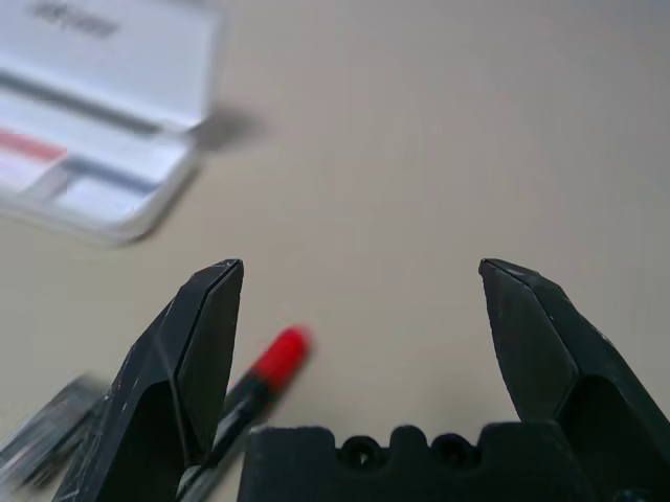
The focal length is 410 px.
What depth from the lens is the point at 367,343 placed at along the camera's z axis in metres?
0.225

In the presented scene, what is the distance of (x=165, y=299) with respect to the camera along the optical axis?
0.219m

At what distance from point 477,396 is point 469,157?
0.701 ft

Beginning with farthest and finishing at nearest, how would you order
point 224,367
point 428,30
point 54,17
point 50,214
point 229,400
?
point 428,30 → point 54,17 → point 50,214 → point 229,400 → point 224,367

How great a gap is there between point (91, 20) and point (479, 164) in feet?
0.998

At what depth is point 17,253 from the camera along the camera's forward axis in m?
0.217

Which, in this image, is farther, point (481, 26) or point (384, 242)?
point (481, 26)

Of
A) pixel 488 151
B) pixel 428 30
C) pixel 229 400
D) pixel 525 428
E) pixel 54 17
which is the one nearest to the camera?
pixel 525 428

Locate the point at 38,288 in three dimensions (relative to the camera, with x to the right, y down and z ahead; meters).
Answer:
(-0.148, 0.019, 0.209)

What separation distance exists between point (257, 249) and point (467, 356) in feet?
0.449

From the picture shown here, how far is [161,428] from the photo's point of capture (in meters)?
0.077

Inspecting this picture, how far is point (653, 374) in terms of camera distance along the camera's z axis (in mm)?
250

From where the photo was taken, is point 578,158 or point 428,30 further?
point 428,30

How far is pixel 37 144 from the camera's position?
0.255 m

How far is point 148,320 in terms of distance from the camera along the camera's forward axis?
0.210 m

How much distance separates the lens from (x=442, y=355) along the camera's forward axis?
0.230m

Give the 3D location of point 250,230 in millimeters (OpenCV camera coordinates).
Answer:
(-49, -12, 259)

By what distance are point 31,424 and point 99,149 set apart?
0.170 meters

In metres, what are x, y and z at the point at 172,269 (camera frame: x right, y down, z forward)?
(-0.087, 0.011, 0.231)

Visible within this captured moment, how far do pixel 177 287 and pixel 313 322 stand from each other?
0.251ft

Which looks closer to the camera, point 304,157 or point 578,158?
point 304,157

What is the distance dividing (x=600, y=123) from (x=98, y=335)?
50.9cm

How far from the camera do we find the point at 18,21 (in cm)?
26.9
